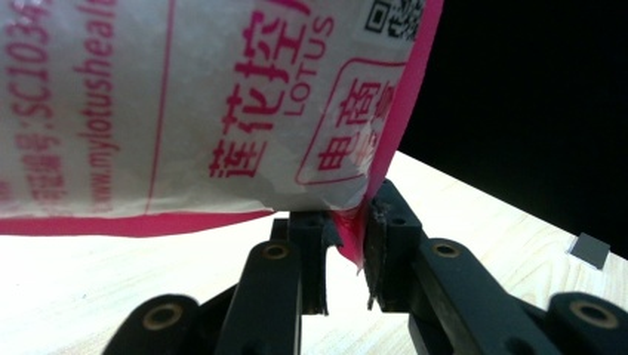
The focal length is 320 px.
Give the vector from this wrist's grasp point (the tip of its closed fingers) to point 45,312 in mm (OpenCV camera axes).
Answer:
(-131, 53, 30)

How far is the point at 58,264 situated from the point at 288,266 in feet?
0.543

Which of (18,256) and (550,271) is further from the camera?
(550,271)

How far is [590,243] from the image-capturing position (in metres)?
0.261

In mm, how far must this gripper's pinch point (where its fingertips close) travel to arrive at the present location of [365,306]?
89

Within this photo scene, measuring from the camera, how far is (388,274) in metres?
0.077

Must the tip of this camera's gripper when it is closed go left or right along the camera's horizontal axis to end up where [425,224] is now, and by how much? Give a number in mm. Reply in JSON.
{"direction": "right", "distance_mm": 77}

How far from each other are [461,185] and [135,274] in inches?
11.16

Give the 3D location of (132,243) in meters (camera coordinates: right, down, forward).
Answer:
(-0.106, 0.038, 0.186)

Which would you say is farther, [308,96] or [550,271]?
[550,271]

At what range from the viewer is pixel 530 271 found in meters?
0.221

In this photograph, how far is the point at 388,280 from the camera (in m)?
0.078

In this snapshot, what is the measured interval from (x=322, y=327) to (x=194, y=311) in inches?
4.63

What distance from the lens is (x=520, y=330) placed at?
4.8cm

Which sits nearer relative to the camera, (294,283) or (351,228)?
(294,283)

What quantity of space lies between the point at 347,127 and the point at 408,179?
0.844 feet

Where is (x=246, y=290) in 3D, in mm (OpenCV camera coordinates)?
(-12, 20, 58)

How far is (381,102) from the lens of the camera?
2.61 inches

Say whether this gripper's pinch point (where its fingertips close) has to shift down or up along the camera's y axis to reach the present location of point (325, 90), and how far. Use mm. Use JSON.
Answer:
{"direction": "up", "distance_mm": 23}

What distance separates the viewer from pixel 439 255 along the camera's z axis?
0.070 metres

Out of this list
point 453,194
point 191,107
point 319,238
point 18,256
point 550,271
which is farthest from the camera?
point 453,194

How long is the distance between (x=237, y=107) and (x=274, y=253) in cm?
3.4

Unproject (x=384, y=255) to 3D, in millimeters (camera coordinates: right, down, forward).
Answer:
(16, 18, 76)

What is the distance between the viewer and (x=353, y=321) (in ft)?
0.541

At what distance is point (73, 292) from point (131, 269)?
26 millimetres

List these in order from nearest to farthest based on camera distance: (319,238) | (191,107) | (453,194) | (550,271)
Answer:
(191,107), (319,238), (550,271), (453,194)

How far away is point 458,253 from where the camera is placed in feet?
0.230
